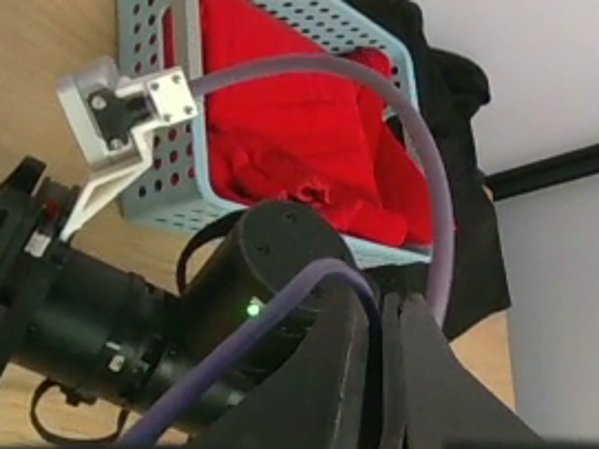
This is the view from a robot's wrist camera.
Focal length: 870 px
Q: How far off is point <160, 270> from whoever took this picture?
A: The depth is 59.5 centimeters.
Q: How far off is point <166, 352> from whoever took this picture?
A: The depth is 37.5 centimeters.
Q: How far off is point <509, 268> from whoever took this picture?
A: The depth is 113.7 centimeters.
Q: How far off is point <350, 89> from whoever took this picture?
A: The depth is 73.7 centimeters.
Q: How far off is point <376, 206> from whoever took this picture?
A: The depth is 68.3 centimeters.
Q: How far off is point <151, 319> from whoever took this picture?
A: The depth is 38.0 centimeters.
